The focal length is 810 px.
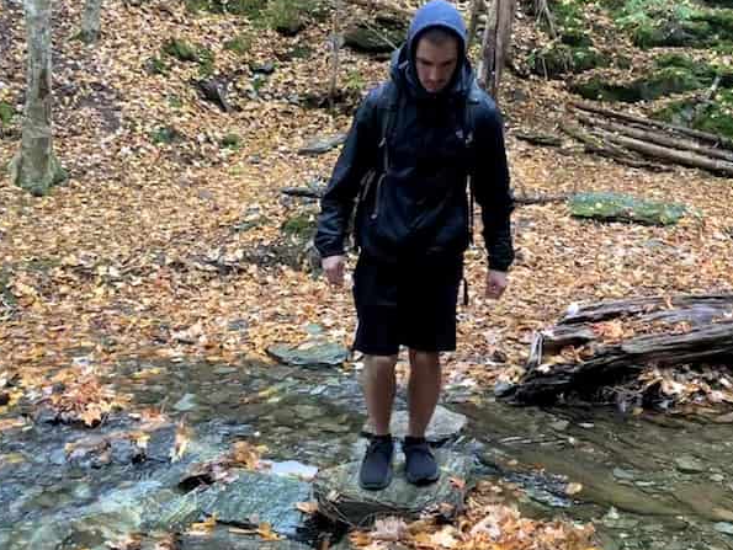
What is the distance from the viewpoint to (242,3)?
16.2 metres

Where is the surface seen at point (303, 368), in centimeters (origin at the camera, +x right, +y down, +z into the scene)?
(-50, 74, 638)

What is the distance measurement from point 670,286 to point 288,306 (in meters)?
3.60

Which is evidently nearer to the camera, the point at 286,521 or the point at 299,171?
the point at 286,521

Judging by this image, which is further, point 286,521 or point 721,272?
point 721,272

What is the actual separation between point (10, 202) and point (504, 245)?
8.03 m

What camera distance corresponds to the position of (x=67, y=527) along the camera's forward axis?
13.9 feet

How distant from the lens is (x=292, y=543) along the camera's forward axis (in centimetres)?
378

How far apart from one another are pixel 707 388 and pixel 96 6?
11.7 metres

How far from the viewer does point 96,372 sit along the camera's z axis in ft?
20.7

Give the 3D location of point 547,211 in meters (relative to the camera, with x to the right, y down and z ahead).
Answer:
(2.34, -0.83, 10.47)

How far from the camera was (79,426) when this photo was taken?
17.9ft

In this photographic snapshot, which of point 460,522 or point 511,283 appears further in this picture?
point 511,283

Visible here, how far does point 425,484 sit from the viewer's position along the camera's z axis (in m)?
4.08

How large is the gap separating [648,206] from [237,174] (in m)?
5.71

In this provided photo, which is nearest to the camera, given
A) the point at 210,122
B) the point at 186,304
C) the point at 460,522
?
the point at 460,522

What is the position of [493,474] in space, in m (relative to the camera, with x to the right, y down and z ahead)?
(0.71, 1.12, 4.58)

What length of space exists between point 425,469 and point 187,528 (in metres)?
1.22

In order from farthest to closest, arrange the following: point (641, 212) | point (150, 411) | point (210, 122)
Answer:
point (210, 122)
point (641, 212)
point (150, 411)

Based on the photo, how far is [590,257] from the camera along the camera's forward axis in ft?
28.7

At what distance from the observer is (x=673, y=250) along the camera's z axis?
29.5 ft

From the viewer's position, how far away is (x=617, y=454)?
4.84 m

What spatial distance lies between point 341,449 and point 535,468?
1.17 m
